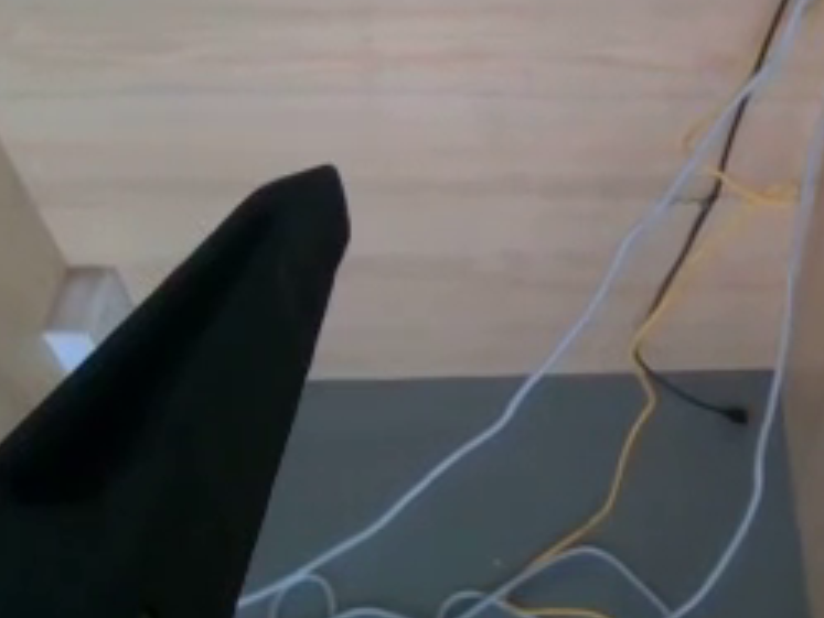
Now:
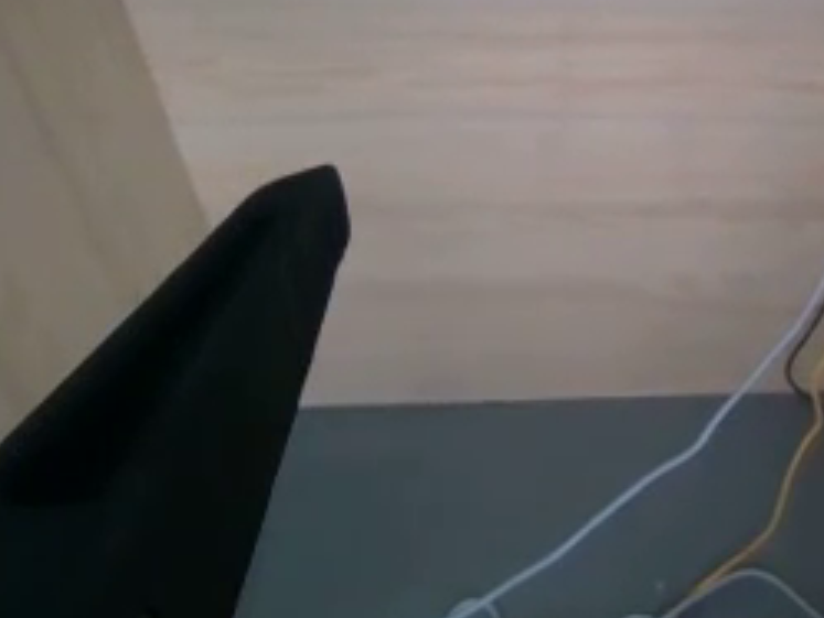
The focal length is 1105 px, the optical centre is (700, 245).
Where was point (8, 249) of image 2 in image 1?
out of view
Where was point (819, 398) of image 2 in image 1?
[674, 377]
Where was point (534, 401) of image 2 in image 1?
[389, 378]
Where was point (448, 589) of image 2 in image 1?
[282, 561]
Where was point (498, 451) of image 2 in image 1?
[347, 426]
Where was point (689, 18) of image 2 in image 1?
out of view
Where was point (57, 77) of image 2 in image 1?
out of view
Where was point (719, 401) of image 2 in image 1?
[574, 380]
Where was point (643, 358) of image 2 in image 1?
[491, 335]
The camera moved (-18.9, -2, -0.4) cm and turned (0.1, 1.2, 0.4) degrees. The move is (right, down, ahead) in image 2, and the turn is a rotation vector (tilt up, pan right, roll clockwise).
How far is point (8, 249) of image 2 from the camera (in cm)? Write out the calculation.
In image 1: out of view, so can't triangulate
Depth by eye: about 64.3 cm
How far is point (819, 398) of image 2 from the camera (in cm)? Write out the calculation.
In image 1: (674, 377)
Lens distortion: small
With the camera's turn undone = (674, 377) rotated by (-0.1, -1.2, -0.4) degrees = (652, 379)
Shift in x = 652 - 819 = -167 px
Pixels from centre = 652 - 700 = -48 px
Depth = (focal length * move right - pixels from centre * move ahead) / shift = (1105 * (-18.9) - (-48) * (-0.4)) / (-167) = (-20884.5 - 19.2) / (-167) = -20903.7 / (-167) = 125.2 cm
